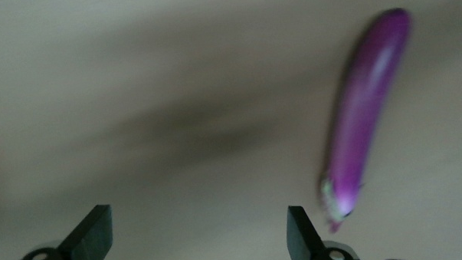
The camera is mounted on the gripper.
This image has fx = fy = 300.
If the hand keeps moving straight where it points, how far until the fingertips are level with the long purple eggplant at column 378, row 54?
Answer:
11 centimeters
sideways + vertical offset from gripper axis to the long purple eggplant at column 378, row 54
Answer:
Right 15 centimeters; up 9 centimeters
